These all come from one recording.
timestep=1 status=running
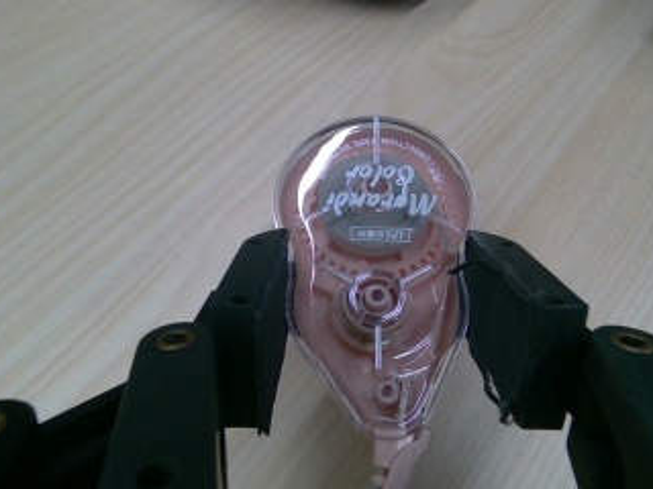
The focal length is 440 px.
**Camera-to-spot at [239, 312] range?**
2.8 in

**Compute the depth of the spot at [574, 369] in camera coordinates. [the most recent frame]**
2.8 in

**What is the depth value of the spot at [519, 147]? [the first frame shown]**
7.0 in

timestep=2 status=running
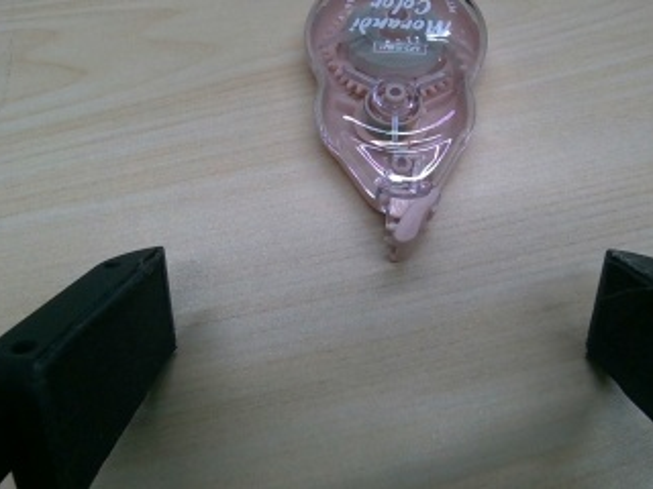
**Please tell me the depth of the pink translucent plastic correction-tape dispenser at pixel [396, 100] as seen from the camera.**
4.5 in

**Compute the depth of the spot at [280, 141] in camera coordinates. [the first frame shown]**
7.2 in

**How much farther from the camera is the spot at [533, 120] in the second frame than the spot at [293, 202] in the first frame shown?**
1.0 in

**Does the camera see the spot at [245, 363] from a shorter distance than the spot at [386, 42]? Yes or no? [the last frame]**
yes

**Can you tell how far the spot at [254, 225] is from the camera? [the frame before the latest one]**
6.4 in

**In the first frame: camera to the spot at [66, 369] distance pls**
5.5 in

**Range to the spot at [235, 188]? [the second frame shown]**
4.6 in

